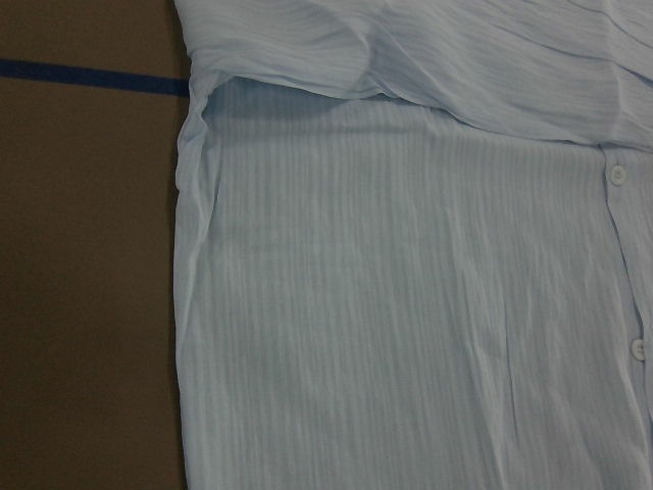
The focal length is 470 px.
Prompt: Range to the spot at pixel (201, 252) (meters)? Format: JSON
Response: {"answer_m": 0.231}

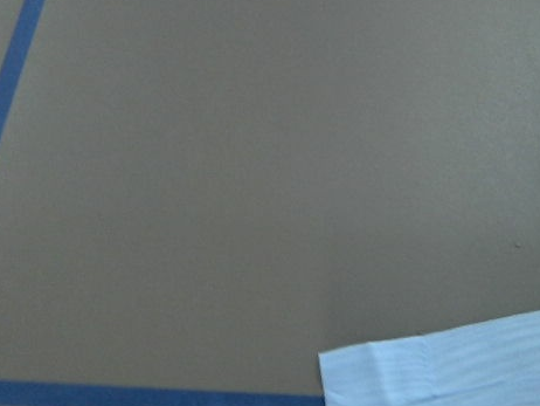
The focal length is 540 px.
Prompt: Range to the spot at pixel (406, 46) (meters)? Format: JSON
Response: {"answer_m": 0.301}

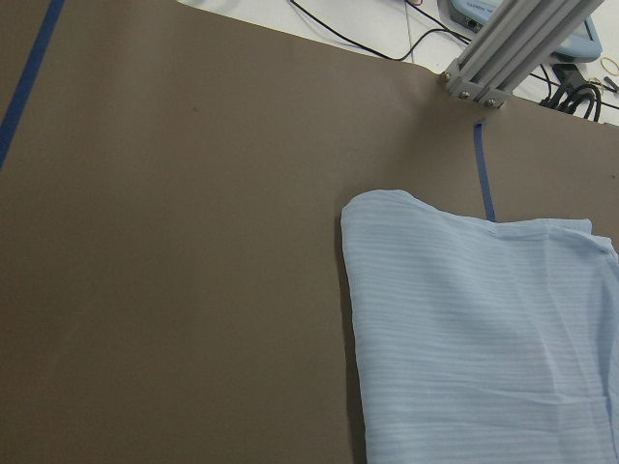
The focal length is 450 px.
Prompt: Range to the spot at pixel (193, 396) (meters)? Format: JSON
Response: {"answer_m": 0.273}

